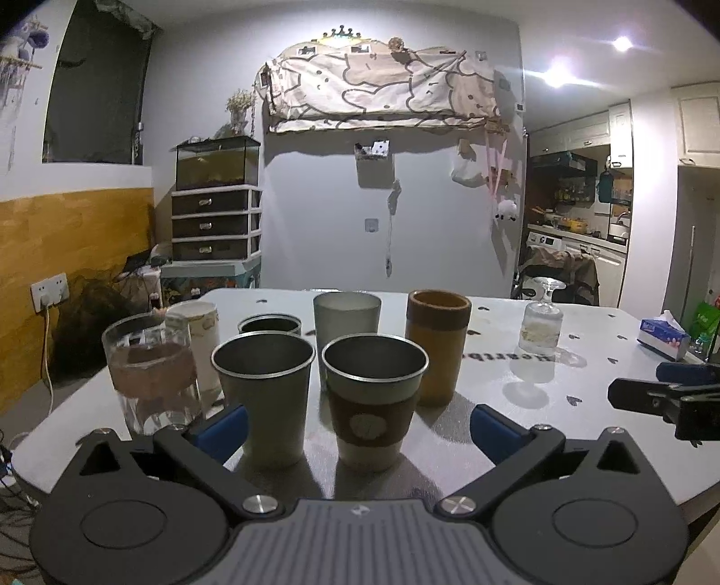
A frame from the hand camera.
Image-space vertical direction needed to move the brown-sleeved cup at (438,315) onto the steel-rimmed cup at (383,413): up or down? down
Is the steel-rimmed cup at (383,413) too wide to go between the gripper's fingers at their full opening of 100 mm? no
